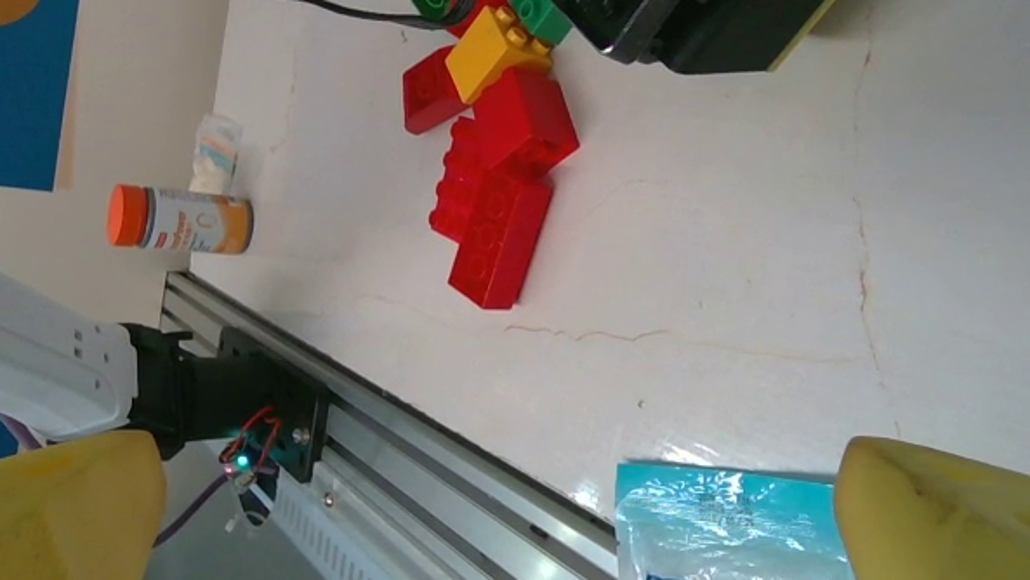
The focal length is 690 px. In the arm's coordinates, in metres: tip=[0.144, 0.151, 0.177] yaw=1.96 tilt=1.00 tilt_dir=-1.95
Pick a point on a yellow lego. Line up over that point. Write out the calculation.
Yellow lego: at (495, 44)
Going straight down, the gripper lands at: (919, 395)
Gap right in the picture: about -0.158 m
Gap up in the picture: about 0.155 m
Picture right, in the arm's axes = (cos(yaw), sin(yaw)) = (cos(1.96), sin(1.96)) = (-0.379, 0.925)
Picture up, in the arm's axes = (-sin(yaw), cos(yaw)) = (-0.925, -0.379)
Move = gap right * picture right + gap up * picture up = -0.158 * (-0.379, 0.925) + 0.155 * (-0.925, -0.379) = (-0.083, -0.205) m
Goal = tip + move = (0.144, 0.151) + (-0.083, -0.205) = (0.061, -0.054) m
Distance to move = sqrt((-0.083)^2 + (-0.205)^2) = 0.221 m
Already lined up (within 0.02 m)? 0.221 >= 0.02, so no
